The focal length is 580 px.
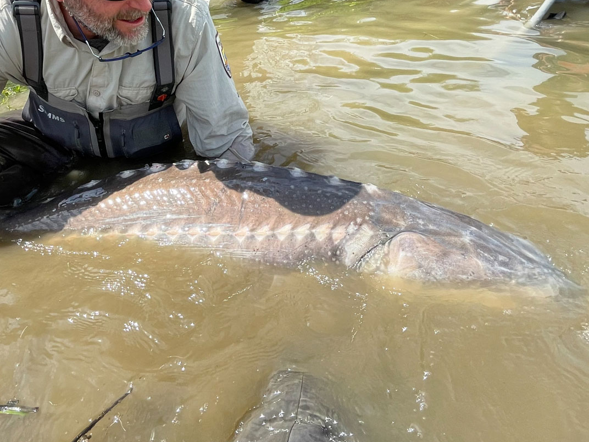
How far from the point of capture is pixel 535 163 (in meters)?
2.92

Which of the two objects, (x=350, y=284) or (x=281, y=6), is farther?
(x=281, y=6)

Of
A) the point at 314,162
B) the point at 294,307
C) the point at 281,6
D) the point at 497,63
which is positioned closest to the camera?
the point at 294,307

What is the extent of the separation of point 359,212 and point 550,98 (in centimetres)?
187

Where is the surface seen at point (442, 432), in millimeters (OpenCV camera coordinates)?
(378, 548, 1688)

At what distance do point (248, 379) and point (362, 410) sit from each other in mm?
348

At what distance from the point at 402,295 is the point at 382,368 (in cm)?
34

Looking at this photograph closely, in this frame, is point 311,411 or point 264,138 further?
point 264,138

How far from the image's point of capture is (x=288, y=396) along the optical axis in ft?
5.60

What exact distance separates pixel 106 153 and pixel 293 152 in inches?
39.1

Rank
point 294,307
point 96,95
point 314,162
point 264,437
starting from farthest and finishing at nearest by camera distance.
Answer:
point 314,162 > point 96,95 > point 294,307 > point 264,437

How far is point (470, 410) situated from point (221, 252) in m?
1.04

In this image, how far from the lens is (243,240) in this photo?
7.66 feet

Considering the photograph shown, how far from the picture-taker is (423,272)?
2.16 metres

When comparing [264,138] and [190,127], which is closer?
[190,127]

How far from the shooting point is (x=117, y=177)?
267 cm

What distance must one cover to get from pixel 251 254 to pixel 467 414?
937 millimetres

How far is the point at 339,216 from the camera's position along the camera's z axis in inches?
91.0

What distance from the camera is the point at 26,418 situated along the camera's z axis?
171 centimetres

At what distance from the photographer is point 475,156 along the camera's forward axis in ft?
9.78

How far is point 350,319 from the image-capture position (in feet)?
6.78

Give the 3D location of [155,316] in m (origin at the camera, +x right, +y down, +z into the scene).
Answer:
(-0.50, 0.34, 2.08)

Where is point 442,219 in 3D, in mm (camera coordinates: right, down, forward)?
(542, -14, 2294)
